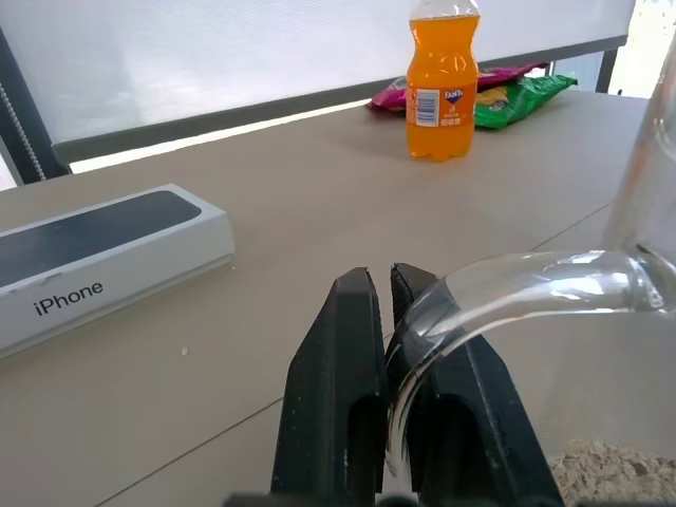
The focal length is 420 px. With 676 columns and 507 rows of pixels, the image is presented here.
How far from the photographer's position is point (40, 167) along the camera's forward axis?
1.723 feet

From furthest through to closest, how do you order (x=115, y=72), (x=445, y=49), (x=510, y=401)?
(x=115, y=72), (x=445, y=49), (x=510, y=401)

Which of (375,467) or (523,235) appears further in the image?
(523,235)

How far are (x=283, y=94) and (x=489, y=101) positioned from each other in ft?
1.149

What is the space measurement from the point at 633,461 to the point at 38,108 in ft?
2.142

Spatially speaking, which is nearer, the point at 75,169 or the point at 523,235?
the point at 523,235

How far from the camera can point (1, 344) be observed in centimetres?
18.2

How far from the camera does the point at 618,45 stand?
1129 mm

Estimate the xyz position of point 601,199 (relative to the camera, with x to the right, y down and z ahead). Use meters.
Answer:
(0.183, -0.040, 0.285)

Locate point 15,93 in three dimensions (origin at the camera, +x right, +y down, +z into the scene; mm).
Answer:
(-381, -194, 484)

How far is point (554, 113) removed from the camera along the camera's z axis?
0.496 meters

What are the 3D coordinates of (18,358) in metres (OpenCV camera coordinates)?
(-0.145, 0.046, 0.187)

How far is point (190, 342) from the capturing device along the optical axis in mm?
189

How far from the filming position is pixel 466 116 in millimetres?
360

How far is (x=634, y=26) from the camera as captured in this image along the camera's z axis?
1183 mm

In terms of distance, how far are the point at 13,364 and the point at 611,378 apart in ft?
0.810

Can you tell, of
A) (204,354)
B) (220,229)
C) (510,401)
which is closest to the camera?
(510,401)

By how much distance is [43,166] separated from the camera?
0.526m

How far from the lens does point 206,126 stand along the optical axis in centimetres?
62.2

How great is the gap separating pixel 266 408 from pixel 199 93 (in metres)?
0.569

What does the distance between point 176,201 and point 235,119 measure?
420 millimetres

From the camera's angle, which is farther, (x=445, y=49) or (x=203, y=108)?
(x=203, y=108)

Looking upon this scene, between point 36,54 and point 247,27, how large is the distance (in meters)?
0.273
